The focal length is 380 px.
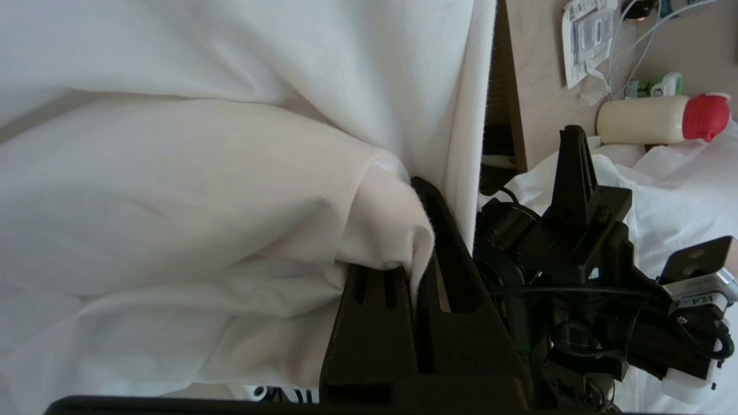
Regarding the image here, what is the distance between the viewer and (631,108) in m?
0.800
